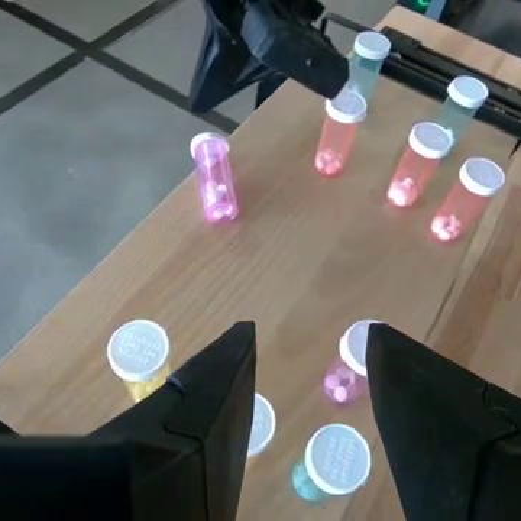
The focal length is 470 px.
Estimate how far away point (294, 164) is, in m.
0.355
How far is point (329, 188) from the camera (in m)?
0.346
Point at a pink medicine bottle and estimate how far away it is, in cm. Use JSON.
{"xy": [346, 109], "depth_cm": 30.6}
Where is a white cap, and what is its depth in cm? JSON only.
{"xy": [336, 449], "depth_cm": 13.5}
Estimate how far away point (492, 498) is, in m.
0.059
